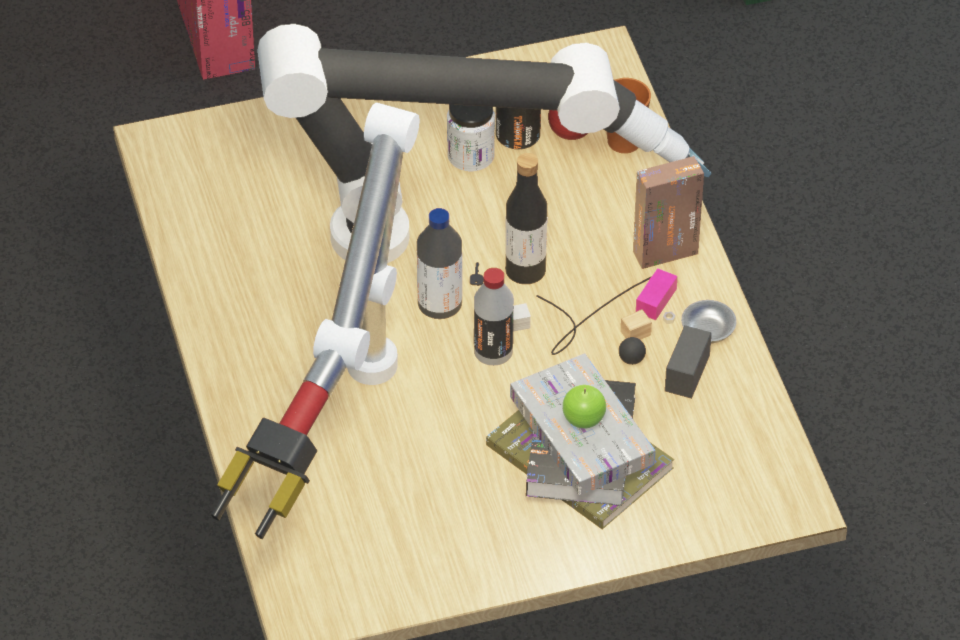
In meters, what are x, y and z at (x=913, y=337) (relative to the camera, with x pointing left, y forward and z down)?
(-0.729, 6.090, 0.029)

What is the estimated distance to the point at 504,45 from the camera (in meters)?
6.548

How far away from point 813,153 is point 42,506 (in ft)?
4.977

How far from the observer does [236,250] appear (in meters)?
5.334

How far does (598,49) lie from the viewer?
5247 mm

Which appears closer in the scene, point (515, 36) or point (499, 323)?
point (499, 323)

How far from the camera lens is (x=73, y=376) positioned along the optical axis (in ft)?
19.779

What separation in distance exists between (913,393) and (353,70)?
138.2 centimetres

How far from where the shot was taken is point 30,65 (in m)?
6.511

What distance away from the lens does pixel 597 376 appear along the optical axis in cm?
506.5

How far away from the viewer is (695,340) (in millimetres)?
5150

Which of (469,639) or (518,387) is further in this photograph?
(469,639)

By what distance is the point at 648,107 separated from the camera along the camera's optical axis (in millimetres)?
5411

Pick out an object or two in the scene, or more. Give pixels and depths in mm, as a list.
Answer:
- block [636, 325]: 5197 mm

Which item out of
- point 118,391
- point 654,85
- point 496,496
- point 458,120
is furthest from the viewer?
point 654,85

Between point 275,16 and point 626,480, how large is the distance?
184.4 cm

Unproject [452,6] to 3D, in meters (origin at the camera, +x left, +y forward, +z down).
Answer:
(0.050, 6.614, -0.573)

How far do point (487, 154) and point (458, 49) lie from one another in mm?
1148
